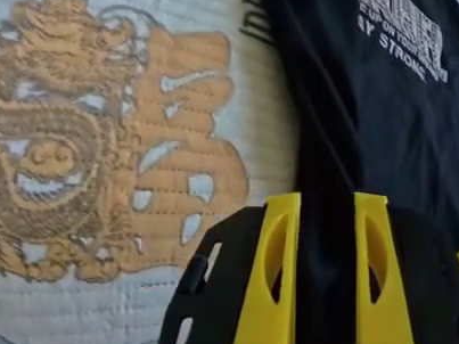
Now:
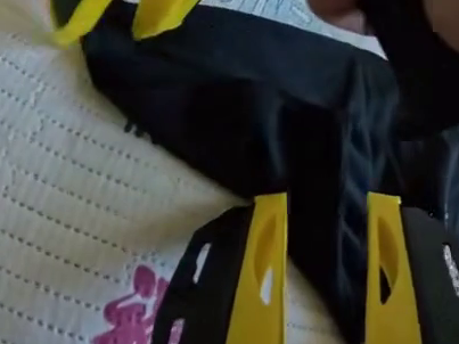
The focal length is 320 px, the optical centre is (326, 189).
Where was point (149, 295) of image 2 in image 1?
out of view
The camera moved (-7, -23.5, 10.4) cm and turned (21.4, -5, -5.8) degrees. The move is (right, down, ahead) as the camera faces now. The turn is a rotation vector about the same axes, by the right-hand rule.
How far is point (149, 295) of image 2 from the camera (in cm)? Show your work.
Match in image 1: out of view, so can't triangulate
Estimated depth ≈ 14.5 cm
